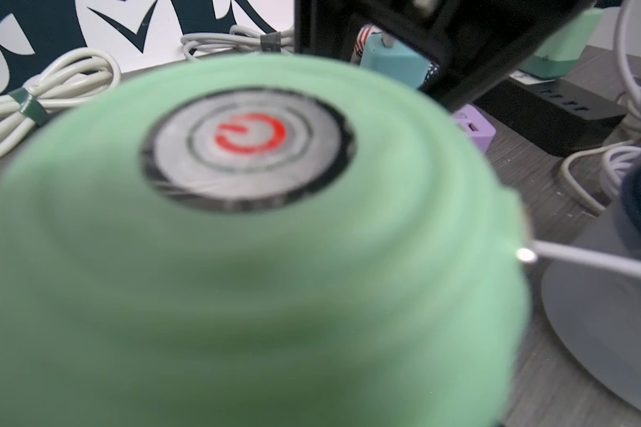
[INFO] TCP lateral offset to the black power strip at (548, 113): Right by 22.3 cm
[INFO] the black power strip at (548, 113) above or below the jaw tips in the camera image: Above
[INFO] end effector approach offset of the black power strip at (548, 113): 18.0 cm
